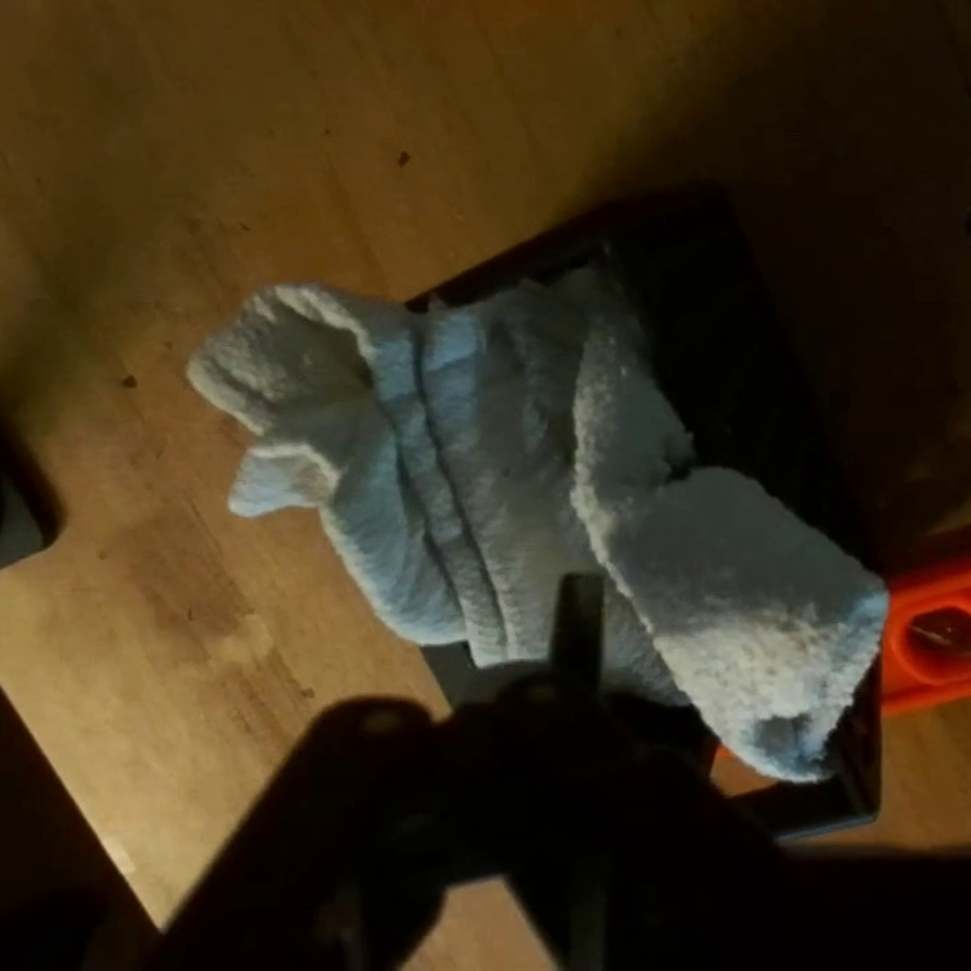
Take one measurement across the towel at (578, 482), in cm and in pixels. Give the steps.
True span ~ 12.6 cm
Edge pixels: (205, 342), (886, 598)
Span in pixels = sqrt((886 - 205)**2 + (598 - 342)**2) = 728 px
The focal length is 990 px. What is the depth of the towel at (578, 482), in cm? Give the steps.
Distance = focal length * true span / span in pixels = 990 * 12.6 / 728 = 17.1 cm
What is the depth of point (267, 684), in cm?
40.3
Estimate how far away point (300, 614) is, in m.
0.387
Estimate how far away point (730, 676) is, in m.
0.159
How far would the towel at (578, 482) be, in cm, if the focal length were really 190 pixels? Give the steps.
Distance = focal length * true span / span in pixels = 190 * 12.6 / 728 = 3.3 cm
